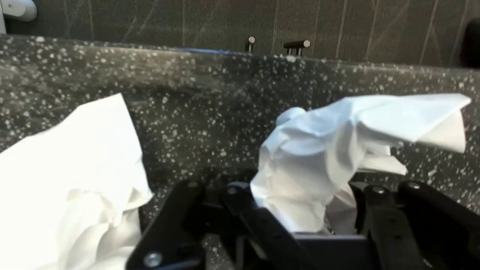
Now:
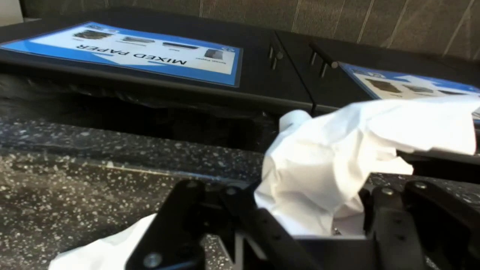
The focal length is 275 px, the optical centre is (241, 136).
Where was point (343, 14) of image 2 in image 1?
[317, 38]
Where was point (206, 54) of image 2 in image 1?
hidden
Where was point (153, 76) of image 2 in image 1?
hidden
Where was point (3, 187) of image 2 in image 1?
out of view
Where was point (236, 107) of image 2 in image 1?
hidden
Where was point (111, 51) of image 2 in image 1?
hidden
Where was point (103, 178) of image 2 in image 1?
[33, 57]
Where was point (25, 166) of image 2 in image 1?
out of view
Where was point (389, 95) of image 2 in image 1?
hidden
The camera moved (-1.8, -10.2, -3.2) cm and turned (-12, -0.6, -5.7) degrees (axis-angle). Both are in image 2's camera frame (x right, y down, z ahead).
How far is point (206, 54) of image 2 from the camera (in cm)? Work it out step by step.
Same point in image 1: hidden, so can't triangulate
Depth ~ 43.6 cm
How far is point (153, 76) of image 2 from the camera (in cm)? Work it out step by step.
Same point in image 1: hidden, so can't triangulate
Depth ~ 32.0 cm
